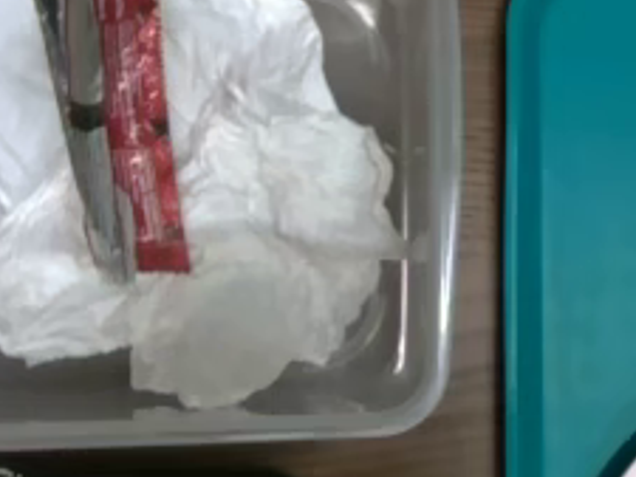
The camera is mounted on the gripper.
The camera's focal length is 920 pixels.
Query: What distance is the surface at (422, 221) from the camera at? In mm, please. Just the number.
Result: 359
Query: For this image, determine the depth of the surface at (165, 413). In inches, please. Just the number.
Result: 12.6
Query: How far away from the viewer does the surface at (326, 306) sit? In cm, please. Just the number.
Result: 33.8
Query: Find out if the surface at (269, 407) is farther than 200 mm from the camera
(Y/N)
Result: Y
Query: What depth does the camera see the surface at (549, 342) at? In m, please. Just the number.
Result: 0.357
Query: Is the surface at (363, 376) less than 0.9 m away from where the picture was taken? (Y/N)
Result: Y
